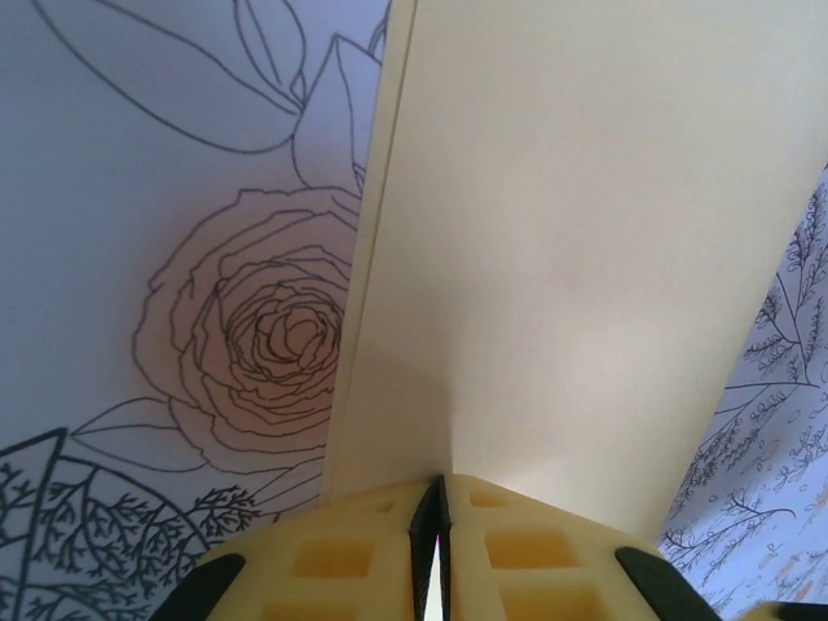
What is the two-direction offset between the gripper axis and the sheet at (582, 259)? Right: 0.026 m and up: 0.043 m
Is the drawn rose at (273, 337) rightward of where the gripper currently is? No
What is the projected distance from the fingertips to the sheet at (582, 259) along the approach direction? About 0.010 m
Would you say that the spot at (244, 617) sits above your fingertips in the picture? No
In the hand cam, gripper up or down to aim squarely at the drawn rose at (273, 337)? Up
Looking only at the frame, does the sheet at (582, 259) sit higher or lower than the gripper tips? Higher
